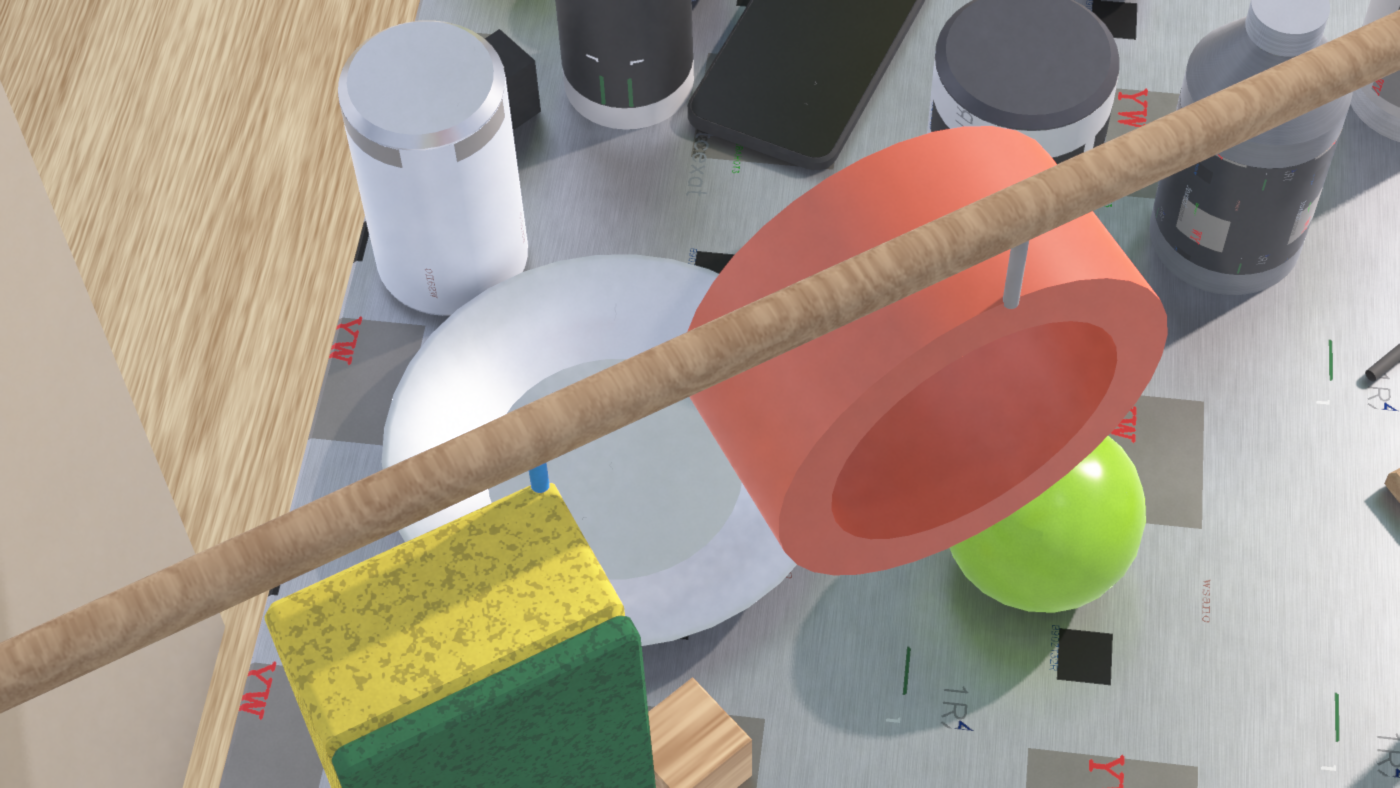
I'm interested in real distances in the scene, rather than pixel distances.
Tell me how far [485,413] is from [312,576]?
0.10 m

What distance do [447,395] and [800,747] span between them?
0.21m

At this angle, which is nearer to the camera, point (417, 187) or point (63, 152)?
point (417, 187)

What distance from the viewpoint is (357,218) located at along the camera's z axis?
2167 mm

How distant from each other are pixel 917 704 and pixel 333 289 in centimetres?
129.9

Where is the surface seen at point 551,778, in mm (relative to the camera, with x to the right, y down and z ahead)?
(-30, 78, 476)

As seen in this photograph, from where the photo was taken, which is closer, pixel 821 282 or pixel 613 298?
pixel 821 282

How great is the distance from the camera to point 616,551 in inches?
37.27

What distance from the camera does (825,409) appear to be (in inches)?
19.92

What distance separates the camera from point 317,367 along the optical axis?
6.822 feet

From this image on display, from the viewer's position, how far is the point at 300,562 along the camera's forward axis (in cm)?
43.1

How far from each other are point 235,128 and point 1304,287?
4.639ft

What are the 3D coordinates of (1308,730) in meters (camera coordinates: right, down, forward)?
(0.233, 0.129, 0.904)

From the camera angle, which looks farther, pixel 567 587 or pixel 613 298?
pixel 613 298

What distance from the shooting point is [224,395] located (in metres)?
2.06

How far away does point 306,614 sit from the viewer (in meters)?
0.45

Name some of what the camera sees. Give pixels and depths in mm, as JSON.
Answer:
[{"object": "can", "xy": [434, 162], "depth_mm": 922}]

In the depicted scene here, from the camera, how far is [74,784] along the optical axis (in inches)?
63.36
